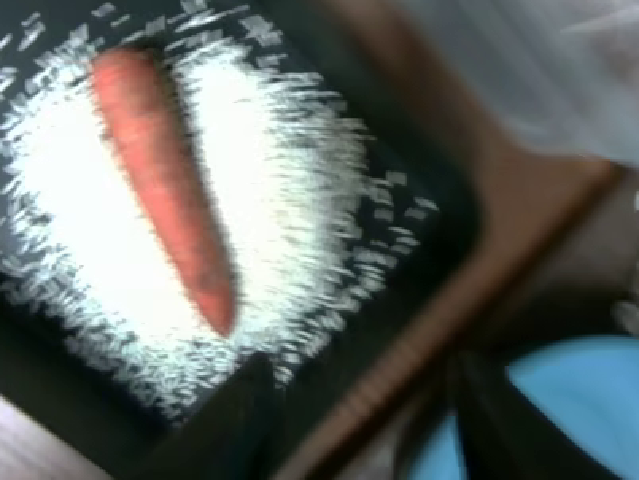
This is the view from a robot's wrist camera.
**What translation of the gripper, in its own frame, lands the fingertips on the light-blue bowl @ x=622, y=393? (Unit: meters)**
0.147m right, 0.154m down, 0.139m forward

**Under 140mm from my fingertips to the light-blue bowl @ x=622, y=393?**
no

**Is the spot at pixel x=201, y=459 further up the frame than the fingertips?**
no

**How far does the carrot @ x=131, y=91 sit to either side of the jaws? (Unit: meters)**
0.090m left

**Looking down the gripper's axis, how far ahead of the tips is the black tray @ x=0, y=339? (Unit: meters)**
0.089m

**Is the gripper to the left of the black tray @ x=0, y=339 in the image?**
no

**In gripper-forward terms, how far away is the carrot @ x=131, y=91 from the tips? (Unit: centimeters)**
13.0cm

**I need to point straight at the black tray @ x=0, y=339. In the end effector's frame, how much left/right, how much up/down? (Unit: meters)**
0.145m left, 0.072m down

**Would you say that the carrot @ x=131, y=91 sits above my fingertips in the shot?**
yes

